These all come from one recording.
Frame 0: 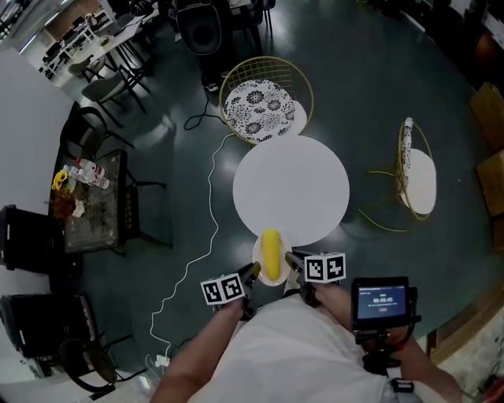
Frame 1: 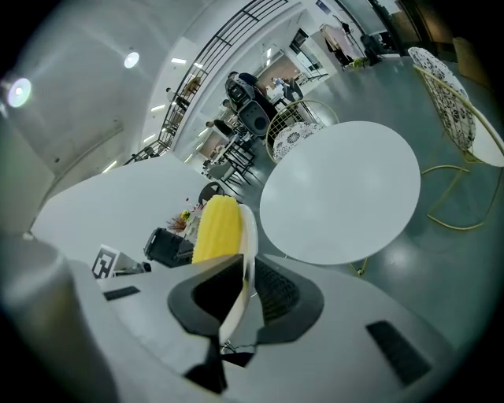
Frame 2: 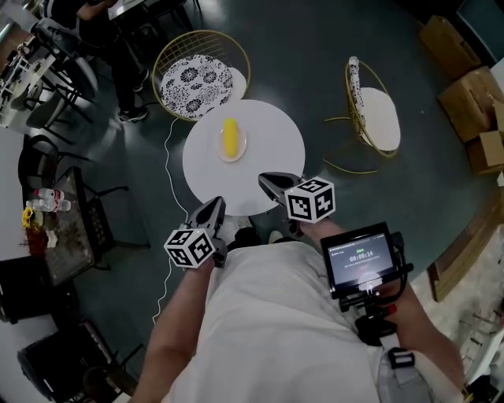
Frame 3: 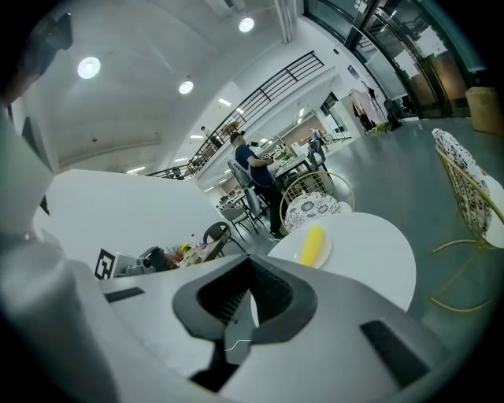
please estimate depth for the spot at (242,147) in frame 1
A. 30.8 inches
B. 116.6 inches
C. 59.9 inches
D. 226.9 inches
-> B. 116.6 inches
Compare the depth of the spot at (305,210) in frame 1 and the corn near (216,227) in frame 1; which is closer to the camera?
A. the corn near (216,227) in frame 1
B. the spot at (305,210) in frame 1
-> A. the corn near (216,227) in frame 1
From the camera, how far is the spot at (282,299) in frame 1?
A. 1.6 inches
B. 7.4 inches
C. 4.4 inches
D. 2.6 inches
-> D. 2.6 inches
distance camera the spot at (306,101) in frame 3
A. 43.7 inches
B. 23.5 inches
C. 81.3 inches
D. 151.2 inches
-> D. 151.2 inches
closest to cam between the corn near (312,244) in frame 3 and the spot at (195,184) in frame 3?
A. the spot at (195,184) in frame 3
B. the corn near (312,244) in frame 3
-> B. the corn near (312,244) in frame 3
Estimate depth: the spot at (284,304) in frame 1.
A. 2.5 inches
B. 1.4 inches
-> A. 2.5 inches
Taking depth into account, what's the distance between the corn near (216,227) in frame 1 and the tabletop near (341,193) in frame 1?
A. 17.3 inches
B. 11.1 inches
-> B. 11.1 inches
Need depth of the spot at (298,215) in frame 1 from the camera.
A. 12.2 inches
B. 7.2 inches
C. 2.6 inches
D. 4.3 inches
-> A. 12.2 inches
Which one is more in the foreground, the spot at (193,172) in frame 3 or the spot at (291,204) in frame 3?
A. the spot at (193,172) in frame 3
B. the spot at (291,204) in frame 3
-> B. the spot at (291,204) in frame 3
